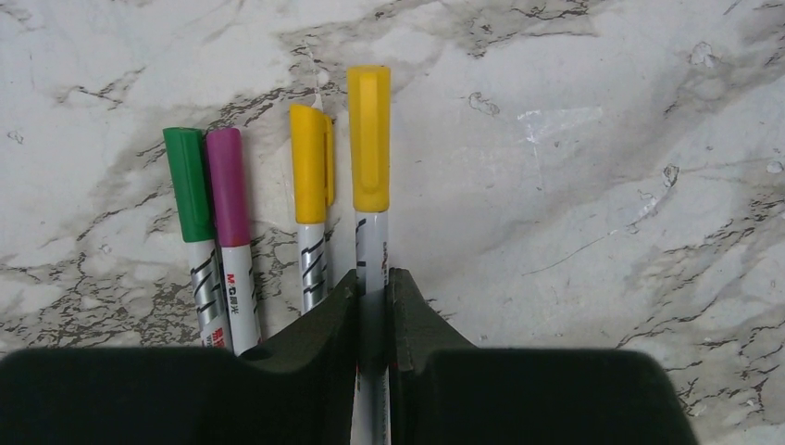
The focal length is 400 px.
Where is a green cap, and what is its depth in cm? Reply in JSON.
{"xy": [183, 139], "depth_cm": 13.8}
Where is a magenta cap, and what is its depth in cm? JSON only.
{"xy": [224, 143], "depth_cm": 13.9}
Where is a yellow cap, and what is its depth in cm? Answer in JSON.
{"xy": [368, 78], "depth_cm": 10.6}
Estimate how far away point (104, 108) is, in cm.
14.7
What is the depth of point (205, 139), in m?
0.14
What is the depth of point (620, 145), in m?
0.15
